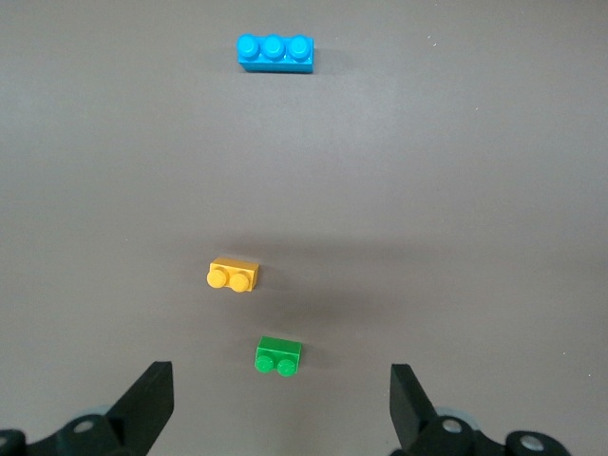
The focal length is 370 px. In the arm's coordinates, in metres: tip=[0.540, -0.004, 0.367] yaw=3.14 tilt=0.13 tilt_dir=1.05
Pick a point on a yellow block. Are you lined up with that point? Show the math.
Yellow block: pixel (237, 275)
Spot straight below the gripper: (316, 223)
Gap right in the image ≈ -0.106 m
Gap up in the image ≈ -0.062 m
Image right, in the arm's axes = (cos(yaw), sin(yaw)) = (cos(3.14), sin(3.14)) = (-1.000, 0.002)
Image up, in the arm's axes = (-sin(yaw), cos(yaw)) = (-0.002, -1.000)
Move = gap right × image right + gap up × image up = -0.106 × (-1.000, 0.002) + (-0.062) × (-0.002, -1.000) = (0.106, 0.062) m
Target = tip + move = (0.540, -0.004) + (0.106, 0.062) = (0.646, 0.058) m
Length of the move = √(0.106² + 0.062²) = 0.123 m
Lined up (within 0.02 m)? 0.123 ≥ 0.02, so no
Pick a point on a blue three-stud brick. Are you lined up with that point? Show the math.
Blue three-stud brick: pixel (273, 52)
Spot straight below the gripper: (316, 223)
Gap right in the image ≈ -0.049 m
Gap up in the image ≈ 0.220 m
Image right, in the arm's axes = (cos(yaw), sin(yaw)) = (cos(3.14), sin(3.14)) = (-1.000, 0.002)
Image up, in the arm's axes = (-sin(yaw), cos(yaw)) = (-0.002, -1.000)
Move = gap right × image right + gap up × image up = -0.049 × (-1.000, 0.002) + 0.220 × (-0.002, -1.000) = (0.049, -0.220) m
Target = tip + move = (0.540, -0.004) + (0.049, -0.220) = (0.589, -0.224) m
Length of the move = √(0.049² + (-0.220)²) = 0.225 m
Lined up (within 0.02 m)? 0.225 ≥ 0.02, so no
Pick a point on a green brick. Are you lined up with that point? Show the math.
Green brick: pixel (277, 353)
Spot straight below the gripper: (316, 223)
Gap right in the image ≈ -0.057 m
Gap up in the image ≈ -0.183 m
Image right, in the arm's axes = (cos(yaw), sin(yaw)) = (cos(3.14), sin(3.14)) = (-1.000, 0.002)
Image up, in the arm's axes = (-sin(yaw), cos(yaw)) = (-0.002, -1.000)
Move = gap right × image right + gap up × image up = -0.057 × (-1.000, 0.002) + (-0.183) × (-0.002, -1.000) = (0.057, 0.183) m
Target = tip + move = (0.540, -0.004) + (0.057, 0.183) = (0.597, 0.179) m
Length of the move = √(0.057² + 0.183²) = 0.192 m
Lined up (within 0.02 m)? 0.192 ≥ 0.02, so no
